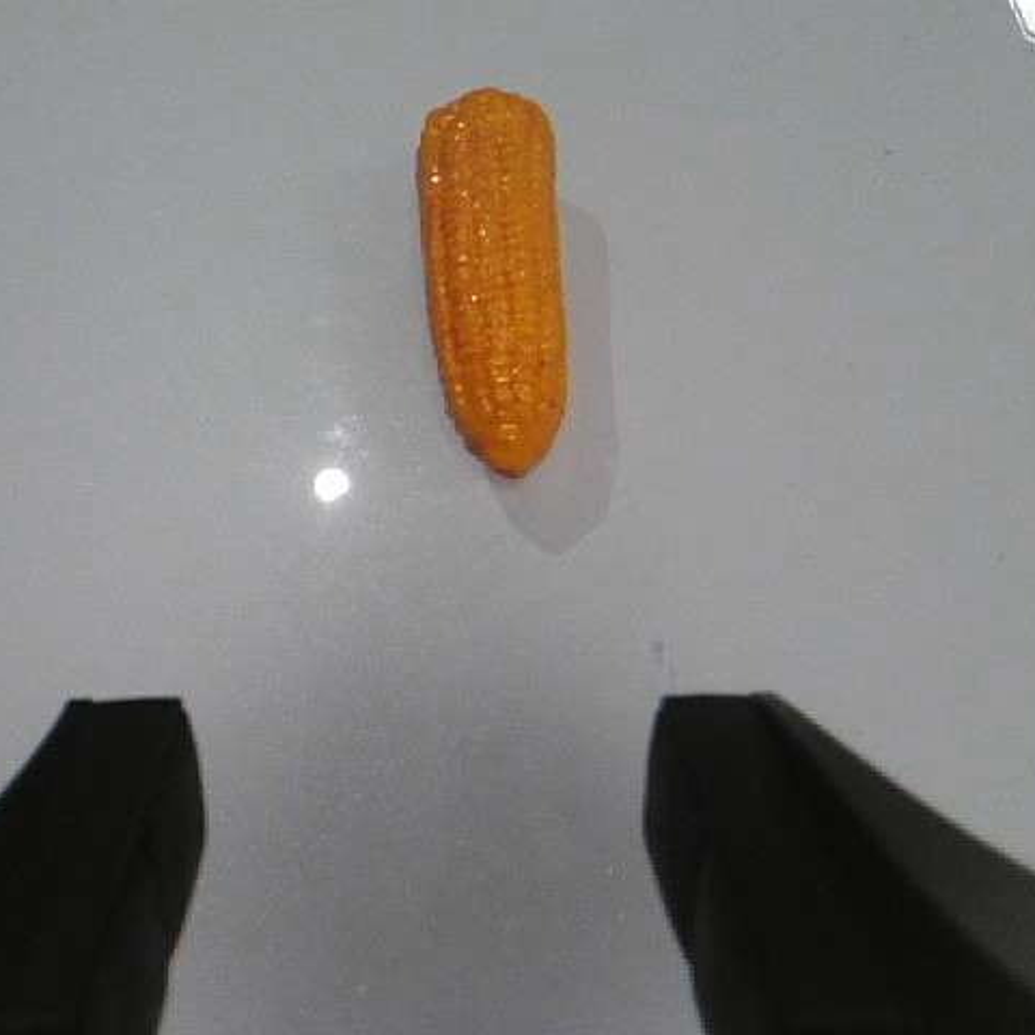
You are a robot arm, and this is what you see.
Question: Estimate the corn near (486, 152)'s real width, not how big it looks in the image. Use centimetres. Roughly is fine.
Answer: 4 cm.

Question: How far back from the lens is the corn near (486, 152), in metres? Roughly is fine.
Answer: 0.33 m.

